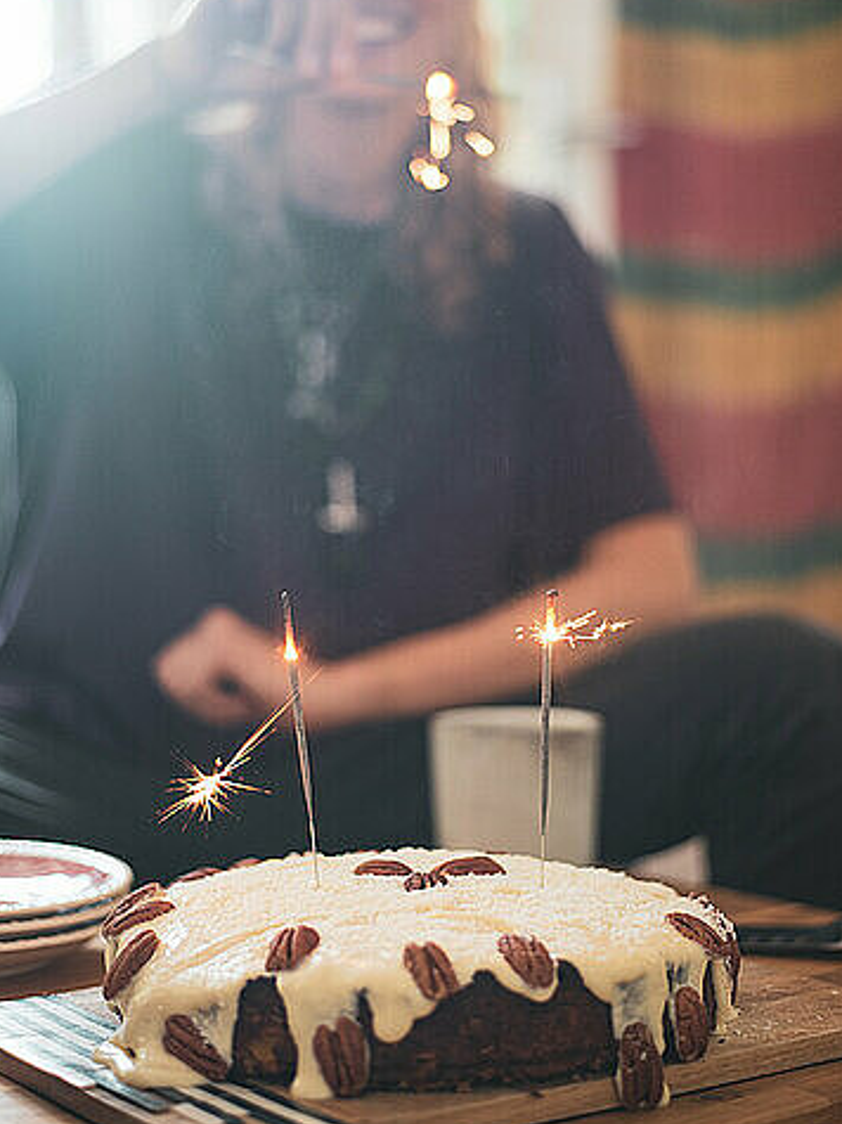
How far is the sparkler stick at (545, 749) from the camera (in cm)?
69.7
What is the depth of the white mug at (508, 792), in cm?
88.9
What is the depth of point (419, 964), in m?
0.571
